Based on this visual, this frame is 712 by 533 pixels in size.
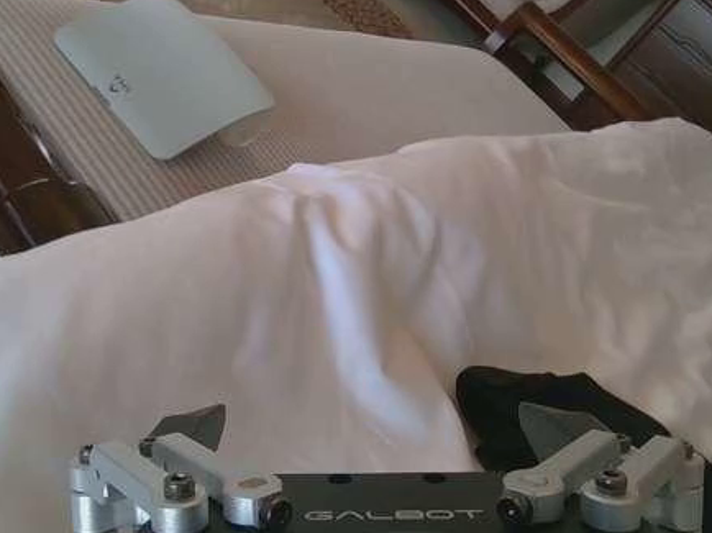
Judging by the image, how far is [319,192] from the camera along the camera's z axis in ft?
1.255

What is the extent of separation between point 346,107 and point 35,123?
61.0 centimetres

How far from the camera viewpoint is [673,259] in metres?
0.714

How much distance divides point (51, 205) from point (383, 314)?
17.5 cm

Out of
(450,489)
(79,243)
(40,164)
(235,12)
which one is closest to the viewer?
(450,489)

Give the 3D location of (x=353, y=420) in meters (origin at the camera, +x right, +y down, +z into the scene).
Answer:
(-0.001, 0.072, 0.301)

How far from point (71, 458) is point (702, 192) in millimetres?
1164

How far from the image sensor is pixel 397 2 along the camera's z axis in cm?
306.9

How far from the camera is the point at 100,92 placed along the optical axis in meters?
0.617

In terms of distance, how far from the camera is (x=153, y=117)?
2.022 feet

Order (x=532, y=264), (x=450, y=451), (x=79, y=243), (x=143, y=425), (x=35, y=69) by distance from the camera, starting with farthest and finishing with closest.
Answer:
(x=35, y=69) → (x=532, y=264) → (x=450, y=451) → (x=79, y=243) → (x=143, y=425)

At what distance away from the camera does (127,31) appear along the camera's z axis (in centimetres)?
66.0

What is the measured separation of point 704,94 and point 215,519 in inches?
122.07

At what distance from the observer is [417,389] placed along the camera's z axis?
1.052 feet

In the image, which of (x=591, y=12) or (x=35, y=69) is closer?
(x=35, y=69)

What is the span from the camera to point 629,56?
2.861m

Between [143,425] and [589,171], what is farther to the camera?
[589,171]

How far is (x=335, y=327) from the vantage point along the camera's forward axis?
31.5cm

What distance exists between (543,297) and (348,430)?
230mm

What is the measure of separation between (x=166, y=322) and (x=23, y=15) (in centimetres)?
55.3

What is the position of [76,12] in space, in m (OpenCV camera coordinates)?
(-0.303, -0.275, 0.691)

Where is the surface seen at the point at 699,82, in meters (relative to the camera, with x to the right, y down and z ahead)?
(1.438, -0.769, 2.736)

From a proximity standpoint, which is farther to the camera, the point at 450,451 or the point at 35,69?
the point at 35,69
